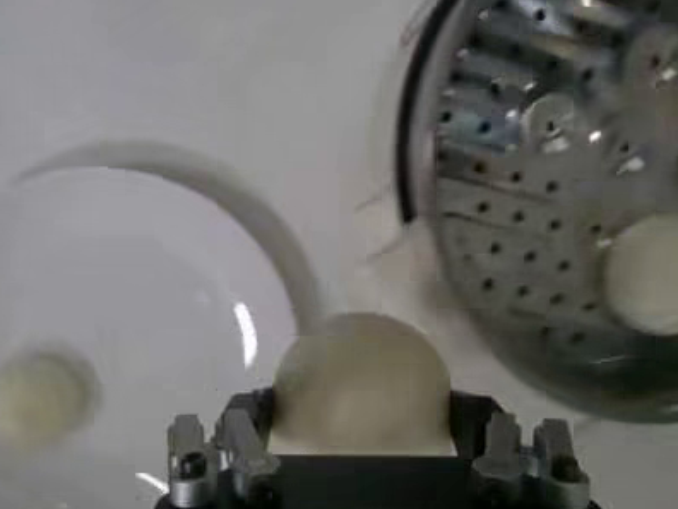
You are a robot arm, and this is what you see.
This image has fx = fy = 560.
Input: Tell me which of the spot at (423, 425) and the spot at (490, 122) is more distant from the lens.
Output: spot at (490, 122)
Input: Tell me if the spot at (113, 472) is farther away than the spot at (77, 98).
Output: yes
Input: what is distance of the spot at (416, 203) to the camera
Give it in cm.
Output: 30.5
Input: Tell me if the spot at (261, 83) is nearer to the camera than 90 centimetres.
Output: yes
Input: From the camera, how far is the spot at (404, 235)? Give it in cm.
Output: 30.4
